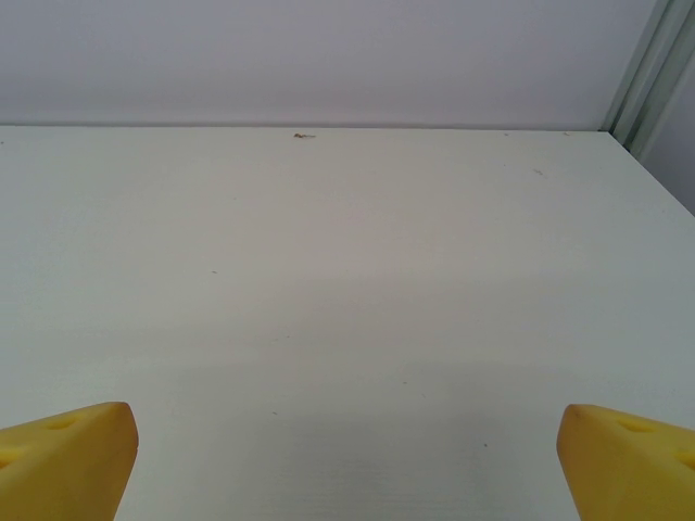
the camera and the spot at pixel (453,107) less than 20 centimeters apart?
no

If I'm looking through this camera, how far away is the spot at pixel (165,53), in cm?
42.0

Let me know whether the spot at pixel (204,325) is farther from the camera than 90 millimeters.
yes

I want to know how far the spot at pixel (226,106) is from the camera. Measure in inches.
17.9

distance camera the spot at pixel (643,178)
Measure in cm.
33.8

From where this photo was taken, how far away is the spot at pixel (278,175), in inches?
13.6

